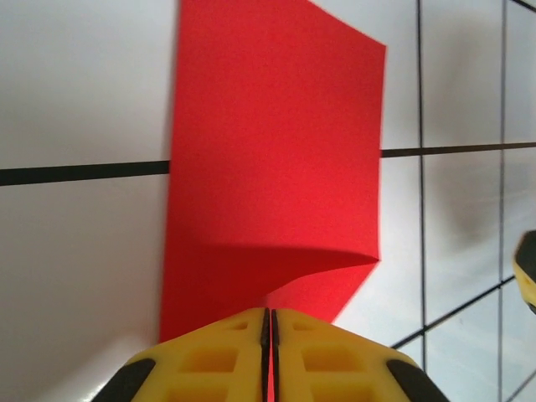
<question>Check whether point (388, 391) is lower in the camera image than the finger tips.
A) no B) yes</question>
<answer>B) yes</answer>
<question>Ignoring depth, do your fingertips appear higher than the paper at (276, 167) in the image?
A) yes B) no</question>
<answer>B) no</answer>
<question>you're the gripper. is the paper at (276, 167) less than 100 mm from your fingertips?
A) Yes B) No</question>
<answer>A) Yes</answer>
